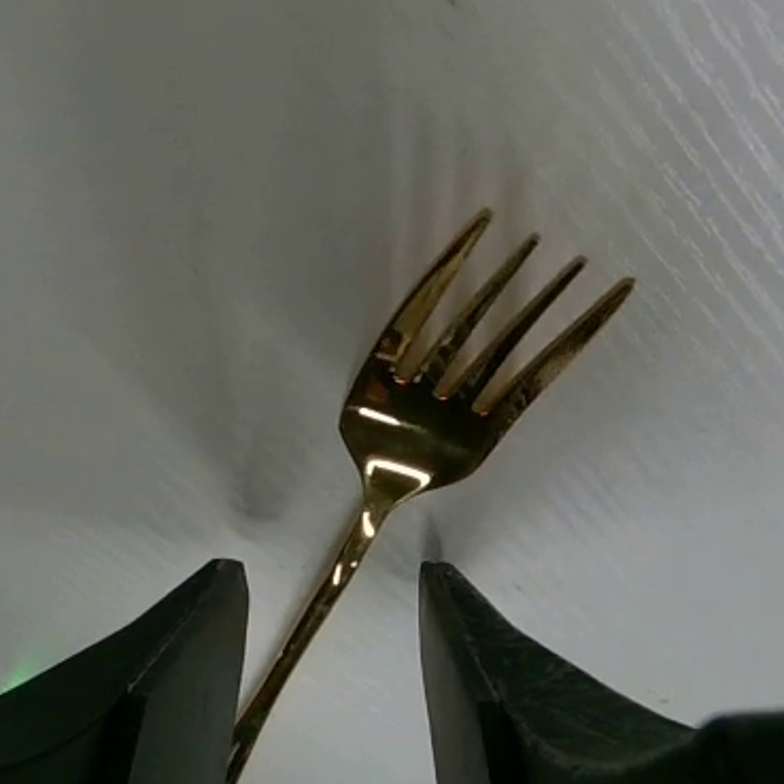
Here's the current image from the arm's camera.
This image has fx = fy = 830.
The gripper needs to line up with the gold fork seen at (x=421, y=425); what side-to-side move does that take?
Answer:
Maybe 0.016 meters right.
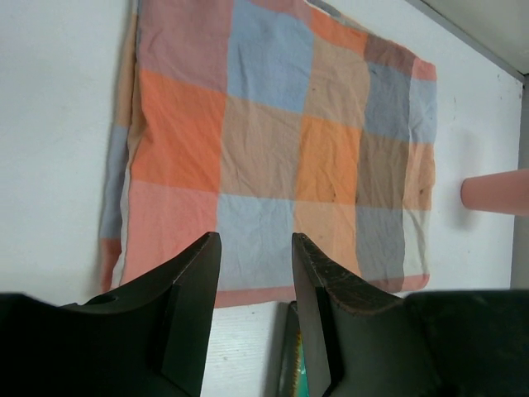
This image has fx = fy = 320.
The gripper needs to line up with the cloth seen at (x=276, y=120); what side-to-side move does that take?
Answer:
Maybe 0.018 meters right.
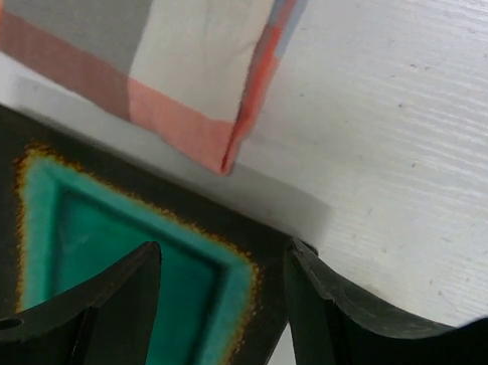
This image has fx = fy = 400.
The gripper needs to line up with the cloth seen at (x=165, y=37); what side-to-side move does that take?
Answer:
Maybe 0.029 meters left.
